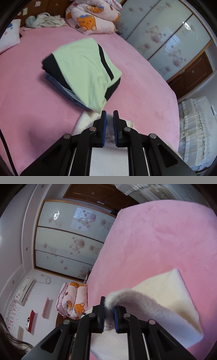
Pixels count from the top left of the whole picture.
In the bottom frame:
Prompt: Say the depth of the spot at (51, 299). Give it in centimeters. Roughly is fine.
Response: Maybe 169cm.

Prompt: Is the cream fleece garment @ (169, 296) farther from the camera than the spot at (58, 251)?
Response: no

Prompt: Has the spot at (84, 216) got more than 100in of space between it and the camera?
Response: no

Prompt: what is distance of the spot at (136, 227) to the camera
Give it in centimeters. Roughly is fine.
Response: 47cm from the camera.

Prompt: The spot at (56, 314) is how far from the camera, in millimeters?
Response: It's about 1450mm away.

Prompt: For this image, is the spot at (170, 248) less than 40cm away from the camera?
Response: yes

